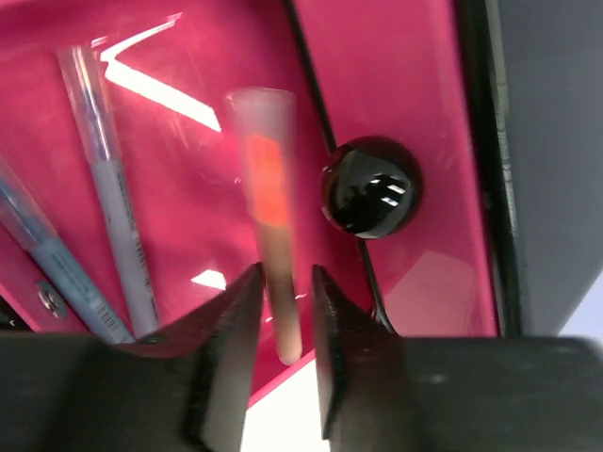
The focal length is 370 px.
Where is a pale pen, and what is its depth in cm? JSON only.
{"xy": [108, 198], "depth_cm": 13.9}
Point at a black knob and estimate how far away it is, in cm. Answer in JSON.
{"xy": [370, 186], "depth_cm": 10.2}
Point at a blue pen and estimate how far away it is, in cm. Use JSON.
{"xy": [42, 250], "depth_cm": 12.7}
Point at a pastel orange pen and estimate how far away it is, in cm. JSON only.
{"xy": [267, 188], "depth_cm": 13.4}
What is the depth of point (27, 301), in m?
0.109
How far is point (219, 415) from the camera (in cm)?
9.0
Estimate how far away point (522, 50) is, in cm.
8.7
